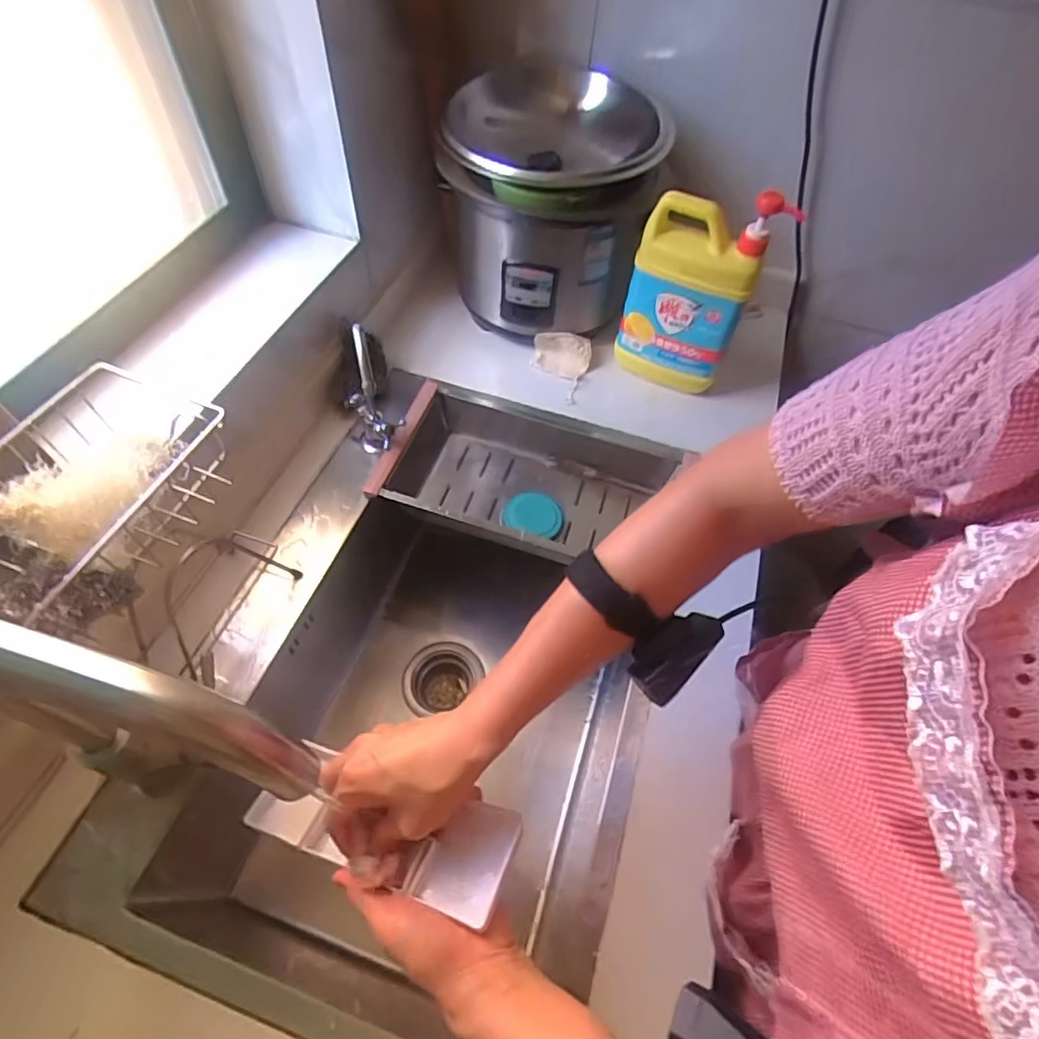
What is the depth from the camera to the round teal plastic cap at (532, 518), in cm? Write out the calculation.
Opposite edges: (500, 517), (564, 517)
Real size across the view ≈ 8.4 cm
Apparent size = 564 - 500 = 64 px
Focal length ≈ 570 px
Distance = focal length * real size / apparent size = 570 * 8.4 / 64 = 74.8 cm
